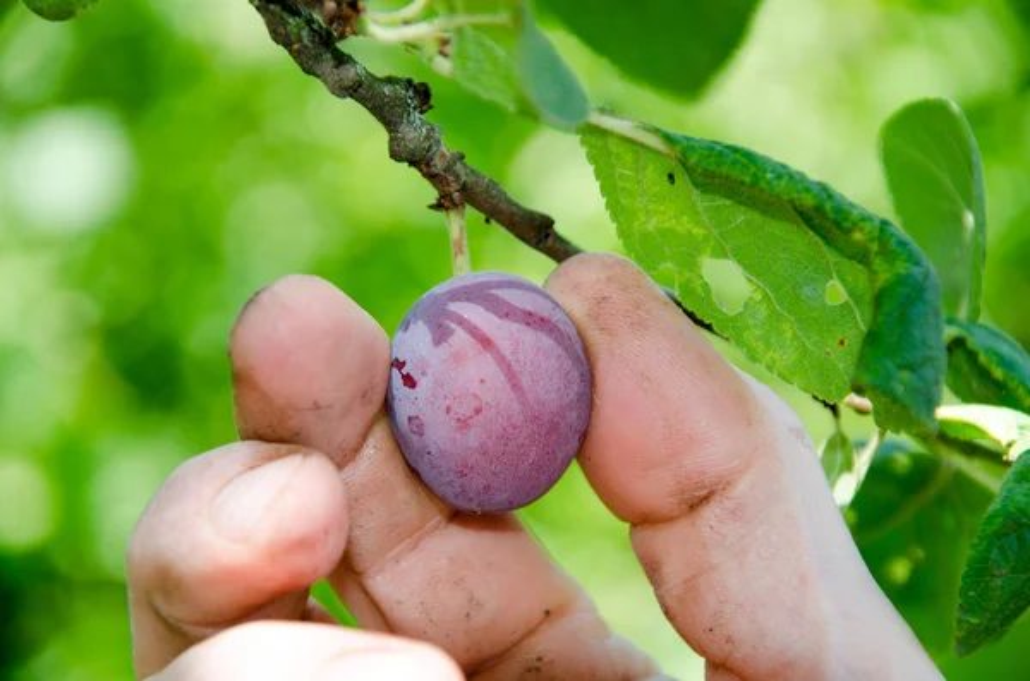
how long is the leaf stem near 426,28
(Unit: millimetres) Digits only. 19
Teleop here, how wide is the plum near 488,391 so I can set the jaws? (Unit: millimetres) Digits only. 28
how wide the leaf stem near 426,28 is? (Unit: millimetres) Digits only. 2
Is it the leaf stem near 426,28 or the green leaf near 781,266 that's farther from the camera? green leaf
